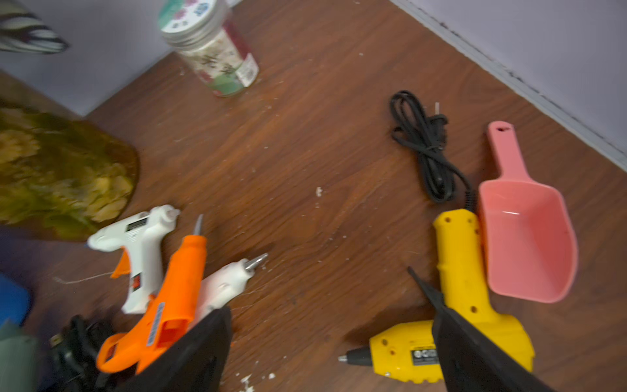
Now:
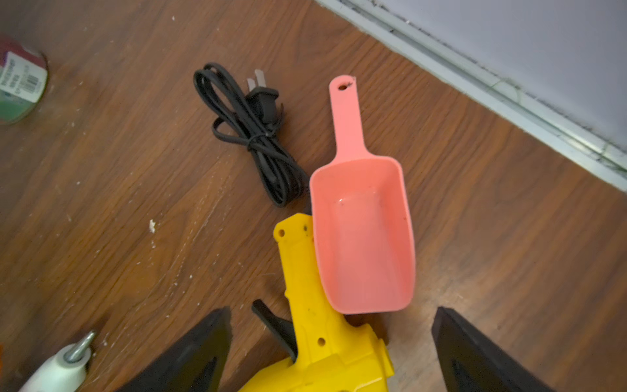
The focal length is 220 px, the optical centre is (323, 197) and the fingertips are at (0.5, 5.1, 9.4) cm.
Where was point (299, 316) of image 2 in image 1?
[456, 285]
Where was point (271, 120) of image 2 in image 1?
[440, 138]
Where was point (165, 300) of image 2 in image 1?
[319, 248]
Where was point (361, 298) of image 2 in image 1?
[515, 285]
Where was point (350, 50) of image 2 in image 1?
[505, 105]
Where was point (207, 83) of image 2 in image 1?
[401, 102]
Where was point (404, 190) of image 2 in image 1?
[565, 212]
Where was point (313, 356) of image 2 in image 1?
[466, 318]
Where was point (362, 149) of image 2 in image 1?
[525, 175]
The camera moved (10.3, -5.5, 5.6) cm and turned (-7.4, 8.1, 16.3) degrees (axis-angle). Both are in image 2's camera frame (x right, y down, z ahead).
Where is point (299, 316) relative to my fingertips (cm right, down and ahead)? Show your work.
Same point in image 1: (456, 285)
Lens distortion: small
Corrected for the turn = (456, 285) rotated by (7.4, -8.1, -16.3) degrees = (427, 217)
Shift in x = 427 - 299 = 128 px
Pixels from centre = 427 - 323 = 104 px
Depth = (focal length × move right - pixels from centre × move ahead) / shift = (220 × 10.3 - 104 × 5.6) / 128 = (2266 - 582.4) / 128 = 1683.6 / 128 = 13.2 cm
Right of the camera ≈ -1.5 cm
Down from the camera ≈ 6.7 cm
From the fingertips = (right, down, depth) - fingertips = (-1.5, 6.7, 13.2) - (0.5, 5.1, 9.4) = (-2.0, 1.6, 3.8) cm
Would closing now pinch that exact spot? no
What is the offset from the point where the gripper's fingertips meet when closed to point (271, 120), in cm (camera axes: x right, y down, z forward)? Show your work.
Same point in image 1: (440, 138)
Lens distortion: small
Corrected for the turn = (440, 138) rotated by (7.4, -8.1, -16.3) degrees = (383, 84)
Shift in x = 383 - 271 = 112 px
Pixels from centre = 383 - 323 = 60 px
Depth = (focal length × move right - pixels from centre × move ahead) / shift = (220 × 10.3 - 60 × 5.6) / 112 = (2266 - 336) / 112 = 1930 / 112 = 17.2 cm
Right of the camera ≈ -4.1 cm
Down from the camera ≈ -5.7 cm
From the fingertips = (right, down, depth) - fingertips = (-4.1, -5.7, 17.2) - (0.5, 5.1, 9.4) = (-4.6, -10.8, 7.8) cm
Would closing now pinch that exact spot? no
